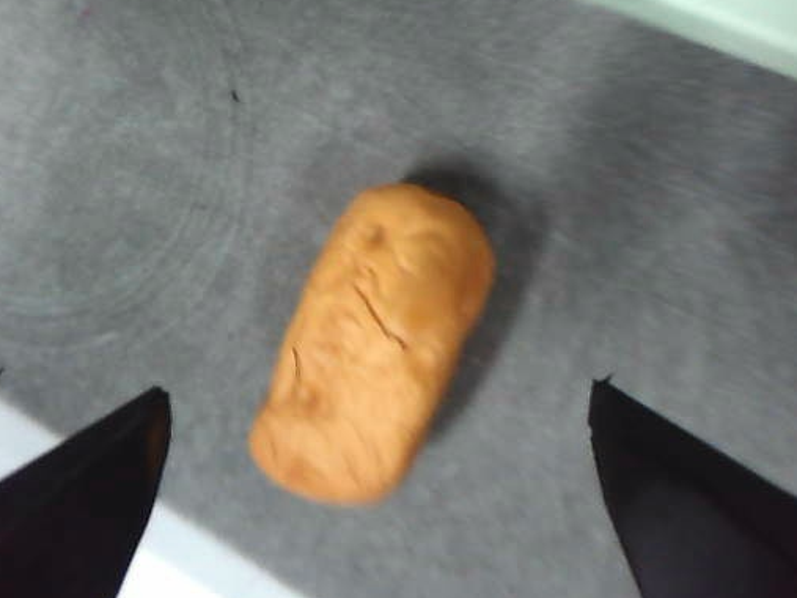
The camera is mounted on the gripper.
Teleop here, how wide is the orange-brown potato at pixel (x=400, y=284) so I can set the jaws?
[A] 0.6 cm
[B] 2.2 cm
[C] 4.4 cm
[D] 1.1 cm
[C] 4.4 cm

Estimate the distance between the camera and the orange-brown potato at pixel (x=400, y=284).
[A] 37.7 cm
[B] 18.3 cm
[B] 18.3 cm

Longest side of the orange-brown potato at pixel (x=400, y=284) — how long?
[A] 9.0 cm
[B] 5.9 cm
[A] 9.0 cm

